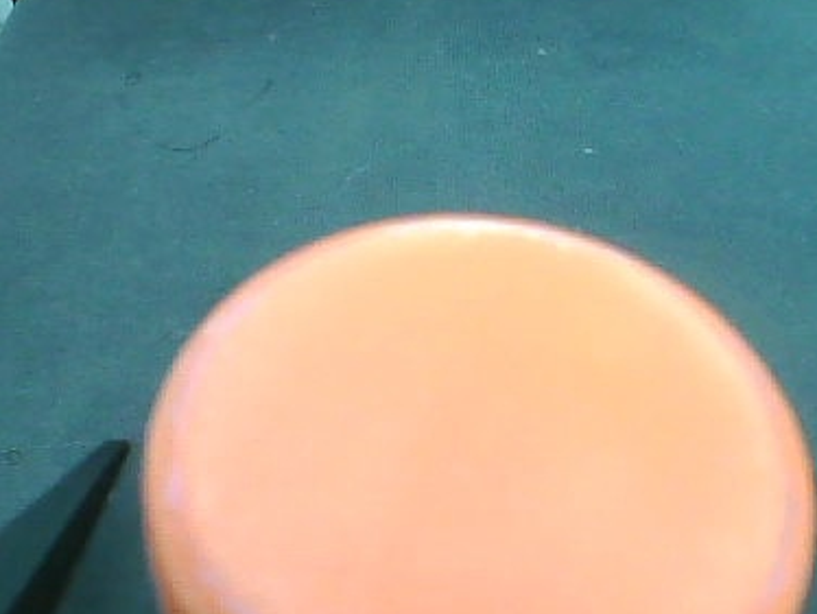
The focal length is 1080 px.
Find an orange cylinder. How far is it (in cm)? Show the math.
Pixel: (483, 499)
Opposite edges: (145, 493), (813, 493)
Size in pixels = 813 - 145 = 668 px
Physical size ≈ 4.8 cm
Distance from the camera = focal length * physical size / size in pixels = 1080 * 4.8 / 668 = 7.8 cm
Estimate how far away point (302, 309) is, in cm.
8.9
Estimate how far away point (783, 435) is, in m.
0.082
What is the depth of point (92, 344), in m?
0.577
